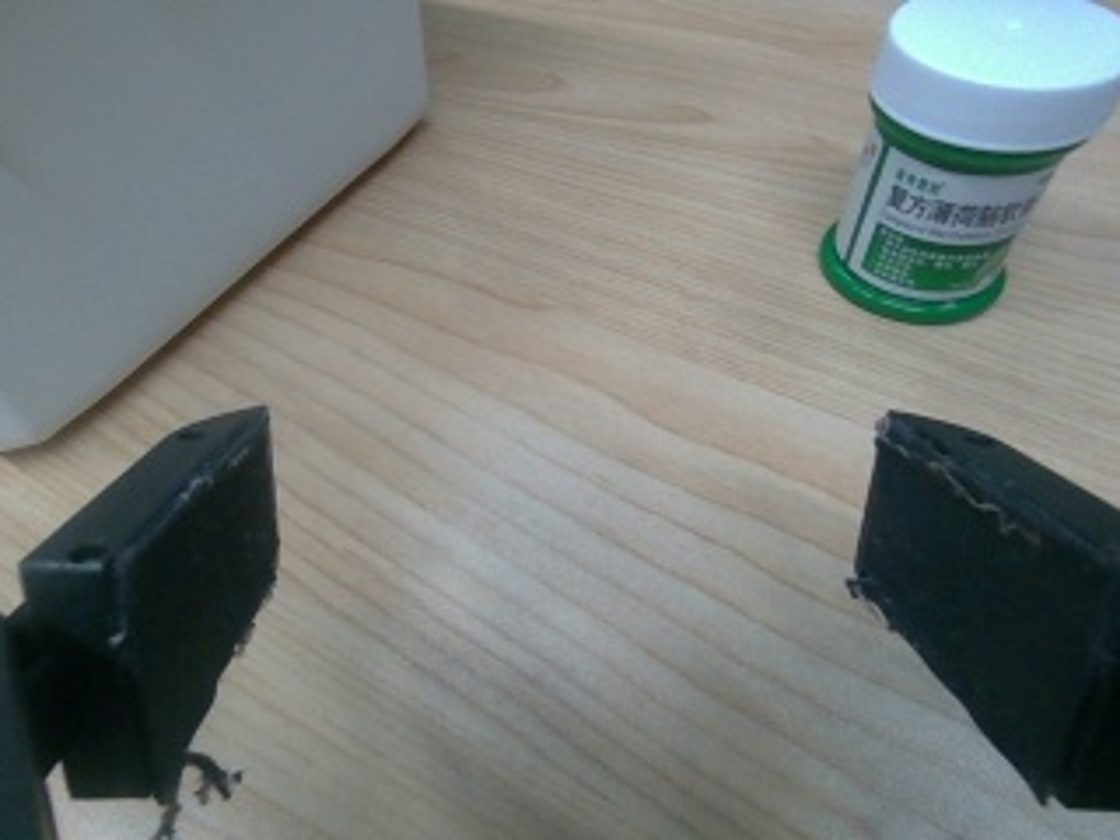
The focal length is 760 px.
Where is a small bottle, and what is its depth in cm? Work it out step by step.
Pixel: (1002, 71)
Edge pixels: (874, 102), (1046, 188)
Apparent span = √((1046 - 874)² + (188 - 102)²) = 192 px
Actual span ≈ 3.5 cm
Depth = focal length · actual span / apparent span = 760 · 3.5 / 192 = 13.9 cm
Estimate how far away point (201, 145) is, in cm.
15.7
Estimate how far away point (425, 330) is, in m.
0.18
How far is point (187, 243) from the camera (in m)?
0.17
